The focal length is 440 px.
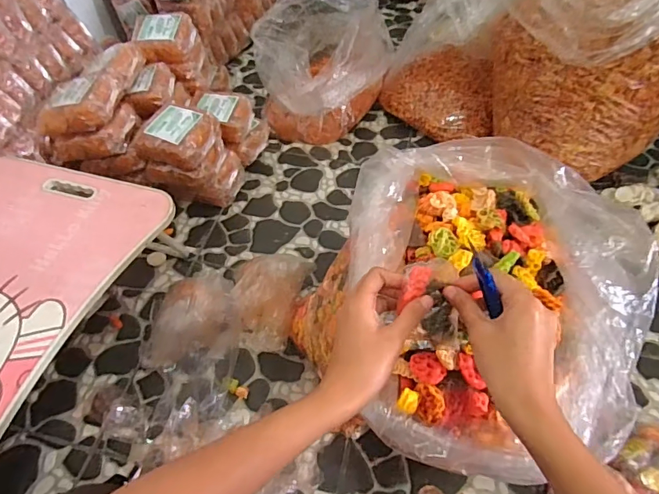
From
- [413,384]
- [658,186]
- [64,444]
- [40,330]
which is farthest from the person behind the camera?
[658,186]

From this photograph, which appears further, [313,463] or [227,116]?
[227,116]

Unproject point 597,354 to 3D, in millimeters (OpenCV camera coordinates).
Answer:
(249, 100, 431)

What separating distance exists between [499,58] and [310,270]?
0.634 metres

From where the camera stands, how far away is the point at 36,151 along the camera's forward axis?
2.769ft

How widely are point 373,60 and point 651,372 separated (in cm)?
86.3

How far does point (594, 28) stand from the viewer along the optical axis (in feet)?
2.582

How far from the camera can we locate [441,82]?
1.161 meters

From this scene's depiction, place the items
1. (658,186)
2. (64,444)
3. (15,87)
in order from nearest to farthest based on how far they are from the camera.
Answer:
1. (64,444)
2. (15,87)
3. (658,186)

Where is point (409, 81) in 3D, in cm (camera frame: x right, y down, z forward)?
(21.1, -44.3, 119.2)

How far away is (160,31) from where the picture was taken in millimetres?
976

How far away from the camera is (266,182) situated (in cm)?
108.0

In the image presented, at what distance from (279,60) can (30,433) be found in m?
0.934

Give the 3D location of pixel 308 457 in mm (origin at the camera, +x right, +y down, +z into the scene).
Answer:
(-36, 329, 700)

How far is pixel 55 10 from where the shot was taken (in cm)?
91.6

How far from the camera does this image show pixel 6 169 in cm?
71.8

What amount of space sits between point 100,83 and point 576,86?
3.077 feet

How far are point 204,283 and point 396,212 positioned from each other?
0.350 m

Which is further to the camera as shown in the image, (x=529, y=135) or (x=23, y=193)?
(x=529, y=135)

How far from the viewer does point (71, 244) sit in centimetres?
65.7

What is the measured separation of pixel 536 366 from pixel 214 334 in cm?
56.5

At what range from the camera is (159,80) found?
953mm

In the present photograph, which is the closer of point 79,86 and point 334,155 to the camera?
point 79,86
